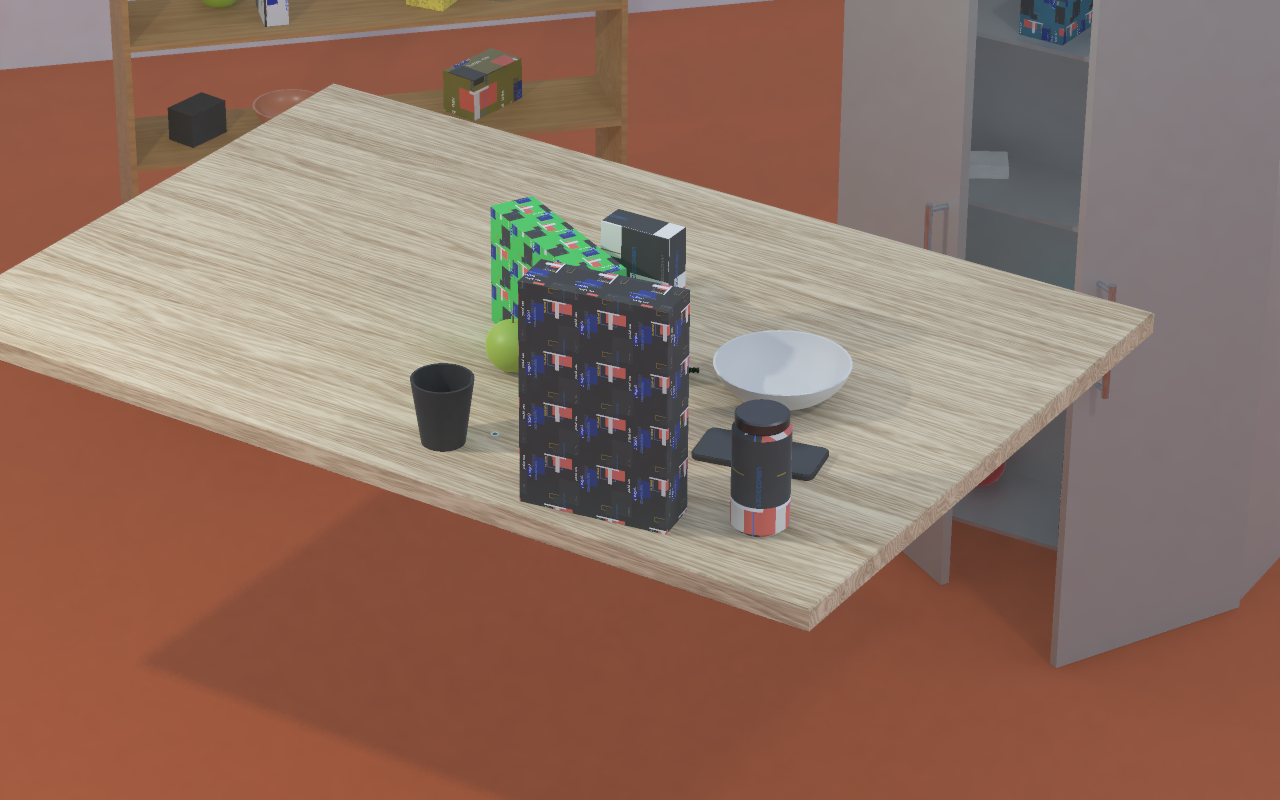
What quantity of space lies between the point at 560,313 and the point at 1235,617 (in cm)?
164.6

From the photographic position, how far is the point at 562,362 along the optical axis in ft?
14.705

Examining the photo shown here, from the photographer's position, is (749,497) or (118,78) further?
(118,78)

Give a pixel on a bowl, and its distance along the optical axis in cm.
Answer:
(783, 367), 486.2 cm

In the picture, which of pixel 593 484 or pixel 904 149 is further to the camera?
pixel 904 149

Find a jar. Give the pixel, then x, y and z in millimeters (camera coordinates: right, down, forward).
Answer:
[761, 468], at (135, 76, 4477)

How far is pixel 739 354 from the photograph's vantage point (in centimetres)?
485.3

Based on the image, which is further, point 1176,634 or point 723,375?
point 1176,634

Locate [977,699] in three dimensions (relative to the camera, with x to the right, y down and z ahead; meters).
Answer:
(0.464, 0.412, 5.554)

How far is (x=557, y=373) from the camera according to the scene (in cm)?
449.1

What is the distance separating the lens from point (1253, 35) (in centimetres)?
530.7

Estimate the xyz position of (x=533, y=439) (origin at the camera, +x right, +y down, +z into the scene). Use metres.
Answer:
(-0.120, 0.044, 4.545)

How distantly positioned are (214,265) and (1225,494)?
58.71 inches

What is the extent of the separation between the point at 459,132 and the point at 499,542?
0.727 m

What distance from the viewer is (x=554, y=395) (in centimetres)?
450.6

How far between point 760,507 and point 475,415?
1.433ft

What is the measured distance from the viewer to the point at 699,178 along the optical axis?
7012 millimetres

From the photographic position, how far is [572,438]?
4522mm

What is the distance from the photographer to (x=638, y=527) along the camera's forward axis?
14.893 feet
